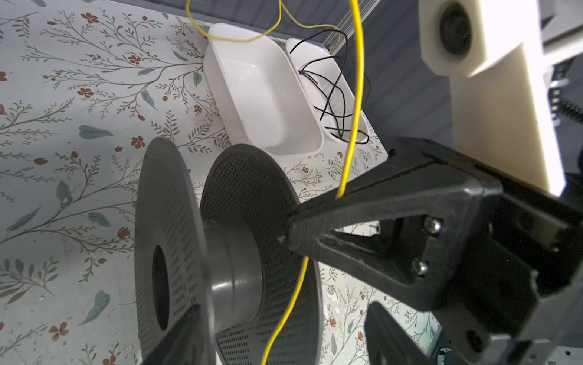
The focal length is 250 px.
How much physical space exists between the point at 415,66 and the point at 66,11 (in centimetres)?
73.2

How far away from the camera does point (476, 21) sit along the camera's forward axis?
84mm

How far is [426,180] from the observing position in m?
0.113

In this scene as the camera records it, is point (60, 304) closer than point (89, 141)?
Yes

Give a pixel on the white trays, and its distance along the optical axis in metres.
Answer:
[225, 105], 0.370 metres

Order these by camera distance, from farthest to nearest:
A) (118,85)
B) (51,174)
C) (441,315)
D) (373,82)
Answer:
1. (373,82)
2. (118,85)
3. (51,174)
4. (441,315)

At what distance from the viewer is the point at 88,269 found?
0.775ft

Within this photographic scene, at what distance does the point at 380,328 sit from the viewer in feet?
0.273

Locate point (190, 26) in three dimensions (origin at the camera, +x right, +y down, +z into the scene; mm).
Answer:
(-189, -273, 452)

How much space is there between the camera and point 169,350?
0.071m

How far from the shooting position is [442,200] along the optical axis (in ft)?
0.345

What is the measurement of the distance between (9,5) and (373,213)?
46.4cm

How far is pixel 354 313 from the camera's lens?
40.6 cm

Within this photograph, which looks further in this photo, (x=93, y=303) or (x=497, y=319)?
(x=93, y=303)

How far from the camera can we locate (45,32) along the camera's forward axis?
29.6 cm

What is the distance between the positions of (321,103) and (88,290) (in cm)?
53.2

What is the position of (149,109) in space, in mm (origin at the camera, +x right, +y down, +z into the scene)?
(-197, -95, 338)

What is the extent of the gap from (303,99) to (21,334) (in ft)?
1.443
